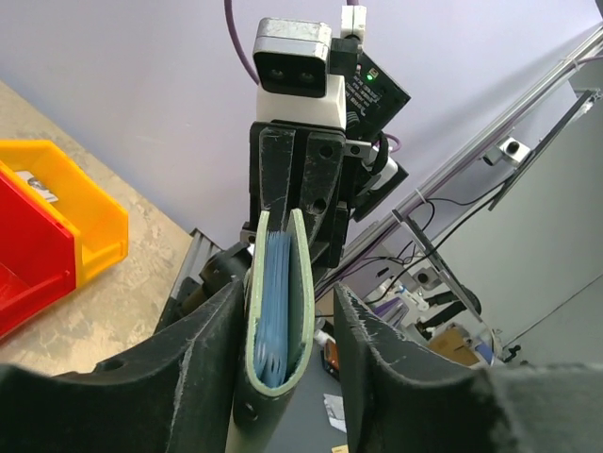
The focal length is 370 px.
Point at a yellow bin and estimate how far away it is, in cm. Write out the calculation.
Pixel: (87, 211)
Edge pixels: (29, 141), (112, 264)
Size in pixels = √((112 - 29)² + (264 - 141)²) = 148 px
Real size ≈ 18.2 cm
Distance from the camera = focal length × real size / size in pixels = 370 × 18.2 / 148 = 45.5 cm
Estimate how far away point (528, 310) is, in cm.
292.6
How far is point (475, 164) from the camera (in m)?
0.824
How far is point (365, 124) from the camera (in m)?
0.294
